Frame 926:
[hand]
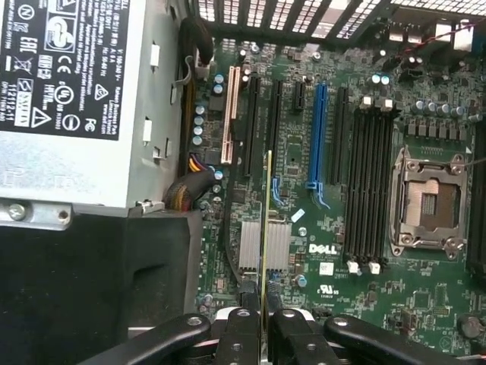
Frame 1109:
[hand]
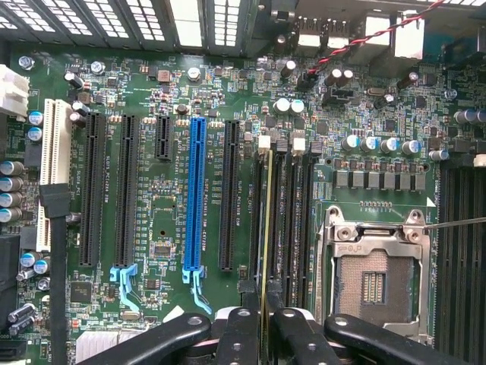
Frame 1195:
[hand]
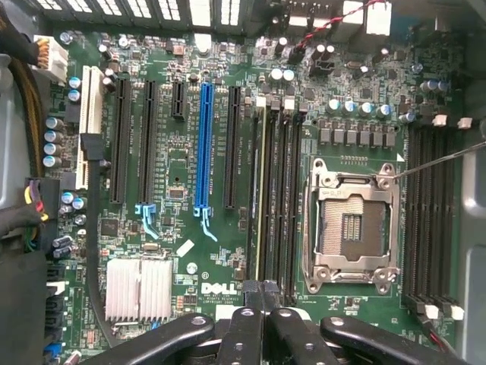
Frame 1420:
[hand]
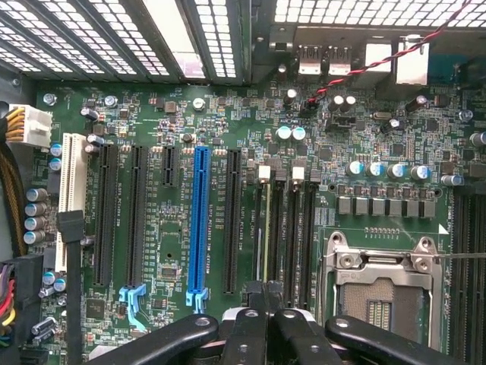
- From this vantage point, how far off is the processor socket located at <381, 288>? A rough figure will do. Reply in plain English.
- The processor socket located at <381, 288> sits about 186 mm away.
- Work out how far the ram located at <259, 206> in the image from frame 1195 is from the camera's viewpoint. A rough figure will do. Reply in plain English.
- Maybe 225 mm.
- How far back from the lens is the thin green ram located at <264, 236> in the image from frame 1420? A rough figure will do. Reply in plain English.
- The depth is 190 mm.
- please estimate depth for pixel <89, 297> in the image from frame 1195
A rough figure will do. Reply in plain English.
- Its depth is about 212 mm.
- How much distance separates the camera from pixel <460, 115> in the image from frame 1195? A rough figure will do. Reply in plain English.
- 241 mm or so.
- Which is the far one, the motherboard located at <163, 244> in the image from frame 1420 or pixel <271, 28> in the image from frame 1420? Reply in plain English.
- My answer is the motherboard located at <163, 244> in the image from frame 1420.
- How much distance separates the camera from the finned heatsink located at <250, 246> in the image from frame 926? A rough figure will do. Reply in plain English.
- Around 265 mm.
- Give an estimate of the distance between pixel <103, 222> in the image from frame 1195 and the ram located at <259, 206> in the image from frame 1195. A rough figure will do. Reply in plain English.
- Around 116 mm.
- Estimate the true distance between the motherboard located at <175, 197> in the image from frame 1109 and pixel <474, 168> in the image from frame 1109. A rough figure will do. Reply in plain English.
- Estimated: 191 mm.
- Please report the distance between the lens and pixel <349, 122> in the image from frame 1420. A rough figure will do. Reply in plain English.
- Depth: 183 mm.
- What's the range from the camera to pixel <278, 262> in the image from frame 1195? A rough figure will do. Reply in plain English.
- Close to 224 mm.
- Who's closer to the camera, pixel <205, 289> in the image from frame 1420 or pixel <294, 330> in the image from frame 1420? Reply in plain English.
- Pixel <294, 330> in the image from frame 1420 is closest.
